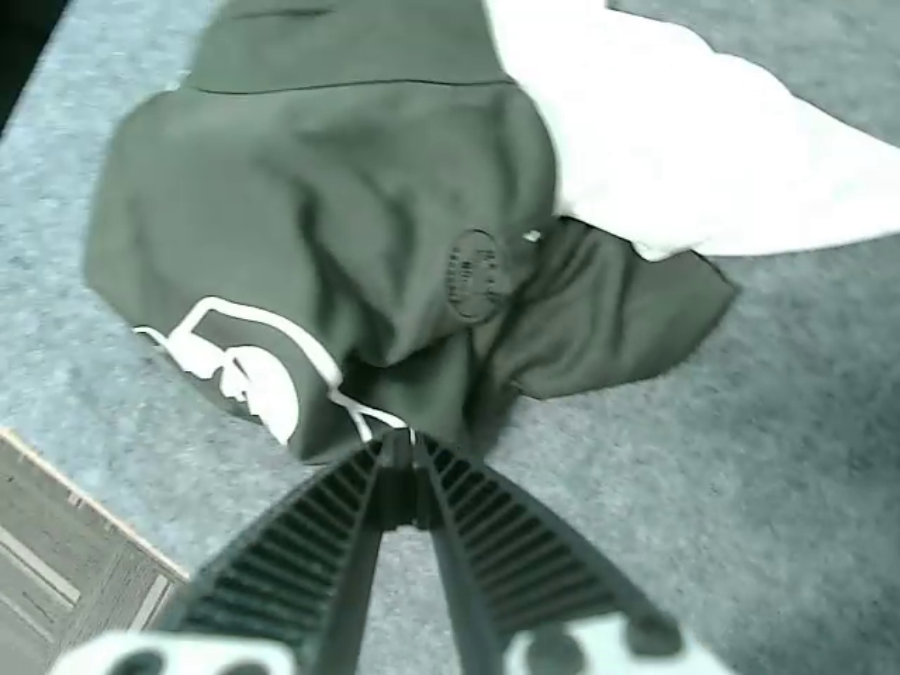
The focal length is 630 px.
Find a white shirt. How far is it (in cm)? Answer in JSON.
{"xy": [674, 127], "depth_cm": 24.3}
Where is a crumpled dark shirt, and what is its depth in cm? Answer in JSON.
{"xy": [339, 211], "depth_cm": 22.6}
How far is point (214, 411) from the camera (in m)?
0.316
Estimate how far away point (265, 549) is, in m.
0.093
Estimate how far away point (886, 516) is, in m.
0.238
